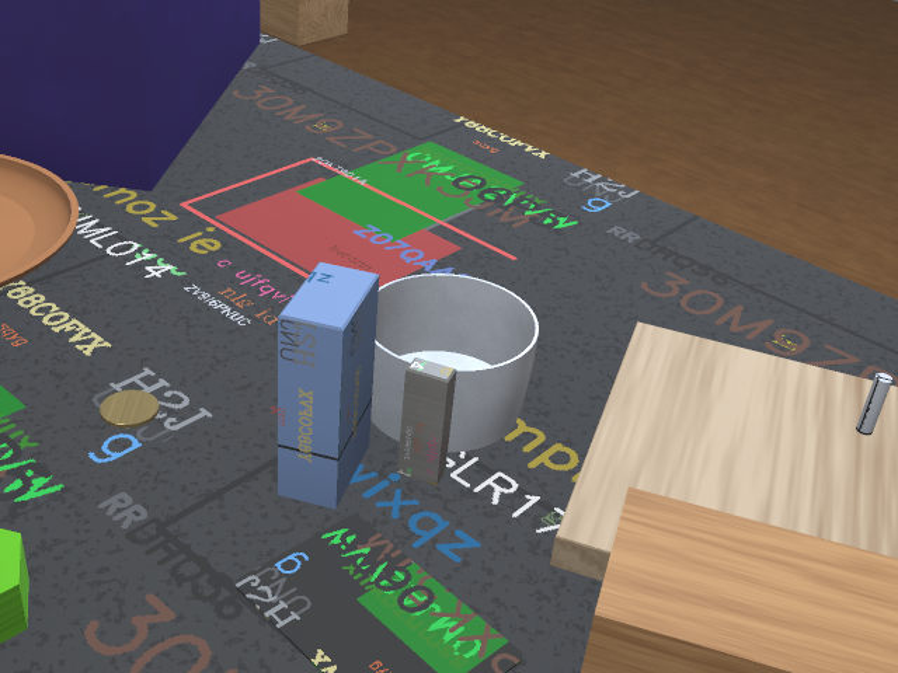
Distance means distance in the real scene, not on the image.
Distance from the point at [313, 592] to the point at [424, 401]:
0.079 metres
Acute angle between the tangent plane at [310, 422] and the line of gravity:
0 deg
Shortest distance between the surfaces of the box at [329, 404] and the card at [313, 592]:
0.006 metres
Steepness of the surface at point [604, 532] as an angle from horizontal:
0 deg
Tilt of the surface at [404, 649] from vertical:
90 deg
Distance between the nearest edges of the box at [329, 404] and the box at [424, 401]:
0.015 metres
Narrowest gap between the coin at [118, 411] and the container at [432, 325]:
0.082 metres
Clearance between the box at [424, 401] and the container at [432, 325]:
0.006 metres
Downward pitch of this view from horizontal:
33 deg
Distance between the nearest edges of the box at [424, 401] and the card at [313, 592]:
0.029 metres
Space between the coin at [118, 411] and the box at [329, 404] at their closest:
0.063 metres
